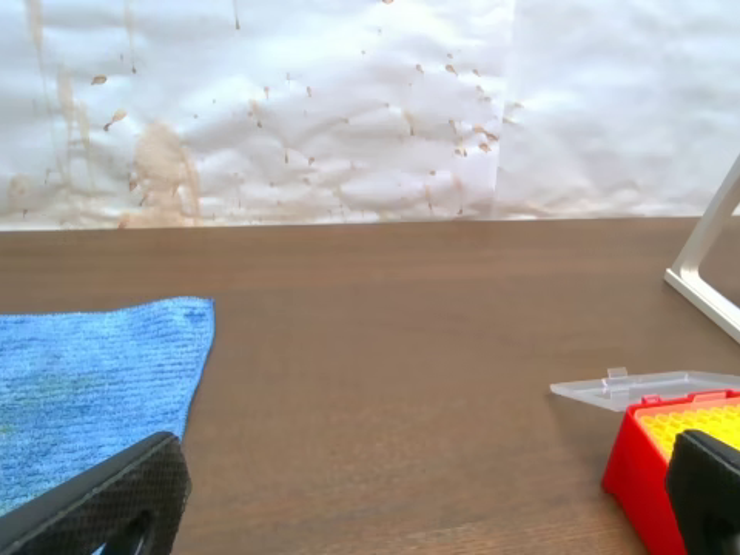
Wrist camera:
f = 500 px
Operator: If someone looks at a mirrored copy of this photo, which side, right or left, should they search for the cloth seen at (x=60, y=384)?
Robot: right
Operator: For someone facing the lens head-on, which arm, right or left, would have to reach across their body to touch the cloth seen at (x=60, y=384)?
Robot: left
